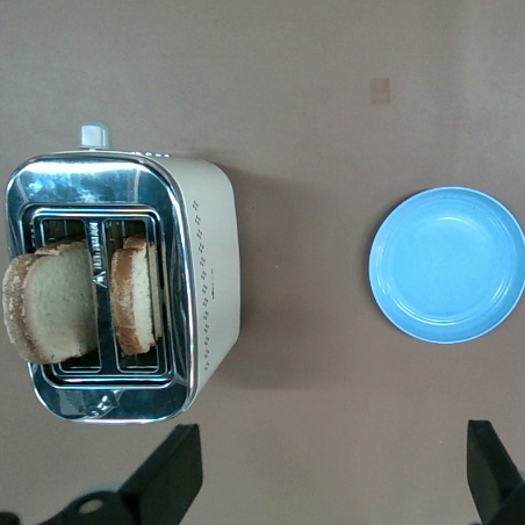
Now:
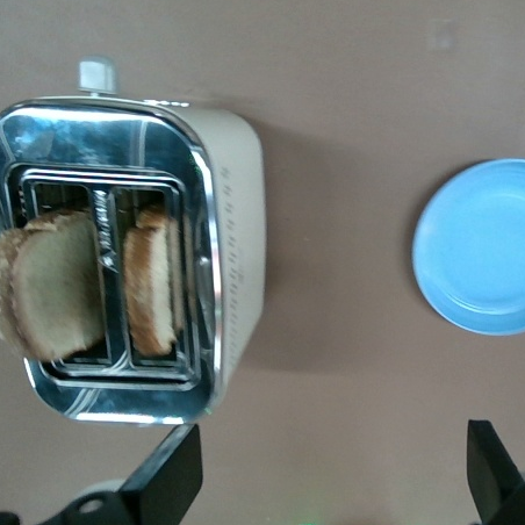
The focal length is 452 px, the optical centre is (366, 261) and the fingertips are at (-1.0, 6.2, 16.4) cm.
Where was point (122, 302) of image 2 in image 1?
[111, 311]
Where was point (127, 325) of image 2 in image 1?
[114, 330]
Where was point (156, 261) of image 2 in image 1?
[137, 275]
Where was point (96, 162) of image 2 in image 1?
[91, 199]
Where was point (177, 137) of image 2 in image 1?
[154, 178]
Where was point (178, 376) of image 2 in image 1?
[158, 379]
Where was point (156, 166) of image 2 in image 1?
[137, 201]
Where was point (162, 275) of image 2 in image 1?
[142, 287]
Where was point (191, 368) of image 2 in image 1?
[168, 369]
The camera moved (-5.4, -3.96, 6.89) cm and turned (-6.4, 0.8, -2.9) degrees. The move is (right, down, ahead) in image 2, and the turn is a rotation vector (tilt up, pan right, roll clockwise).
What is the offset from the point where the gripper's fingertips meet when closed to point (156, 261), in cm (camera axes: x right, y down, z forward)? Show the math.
Match in image 1: (137, 275)
Lens distortion: small
Corrected for the turn = (137, 275) rotated by (6.4, -0.8, 2.9) degrees = (129, 212)
Parallax in y = 212 - 261 = -49 px
Pixels from centre = 212 - 261 = -49 px
Depth = (focal length · move down - pixels from centre · move ahead) / parallax = (452 · (-3.96) - (-49) · 6.89) / (-49) = (-1789.92 - (-337.61)) / (-49) = -1452.31 / (-49) = 29.6 cm
Right of the camera = (x - centre x) · depth / focal length = (156 - 366) · 29.6 / 452 = -13.8 cm
Down from the camera = (y - centre y) · depth / focal length = (261 - 261) · 29.6 / 452 = 0.0 cm
From the fingertips = (right, down, depth) - fingertips = (-13.8, 0.0, 29.6) - (-1.0, 6.2, 16.4) = (-12.8, -6.2, 13.2) cm
Between the fingers? no
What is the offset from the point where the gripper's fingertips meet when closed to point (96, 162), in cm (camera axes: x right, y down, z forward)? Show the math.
Match in image 1: (91, 199)
Lens distortion: small
Corrected for the turn = (91, 199) rotated by (6.4, -0.8, 2.9) degrees = (80, 131)
Parallax in y = 131 - 162 = -31 px
Pixels from centre = 131 - 261 = -130 px
Depth = (focal length · move down - pixels from centre · move ahead) / parallax = (452 · (-3.96) - (-130) · 6.89) / (-31) = (-1789.92 - (-895.7)) / (-31) = -894.22 / (-31) = 28.8 cm
Right of the camera ≈ -17.4 cm
Down from the camera ≈ -6.4 cm
From the fingertips = (right, down, depth) - fingertips = (-17.4, -6.4, 28.8) - (-1.0, 6.2, 16.4) = (-16.4, -12.6, 12.4) cm
Between the fingers? no
